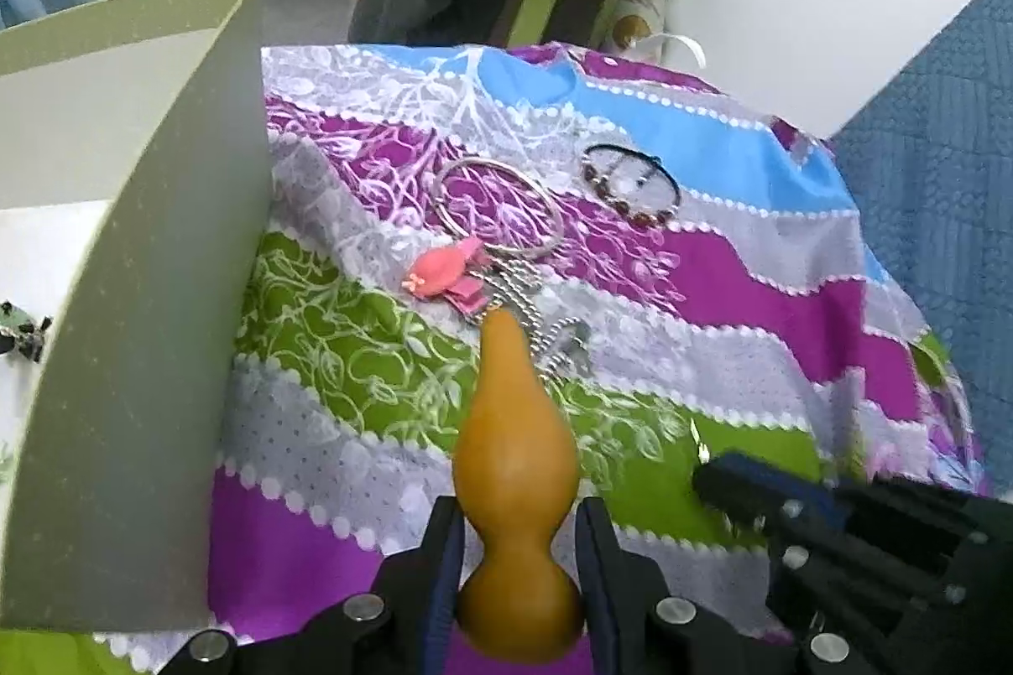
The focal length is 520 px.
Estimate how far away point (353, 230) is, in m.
0.19
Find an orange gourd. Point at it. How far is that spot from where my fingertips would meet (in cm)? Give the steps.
Where the fingertips would meet: at (517, 514), depth: about 13.1 cm
Orange gourd: at (516, 449), depth: about 10.7 cm
Forward = object depth - fingertip depth = 10.7 - 13.1 = -2.4 cm
Right of the fingertips: about 0.0 cm
Down from the fingertips: about -2.0 cm
Straight-line distance = sqrt(forward^2 + right^2 + down^2) = sqrt((-2.4)^2 + 0.0^2 + (-2.0)^2) = 3.1 cm
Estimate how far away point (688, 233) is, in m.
0.27
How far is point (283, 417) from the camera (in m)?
0.15
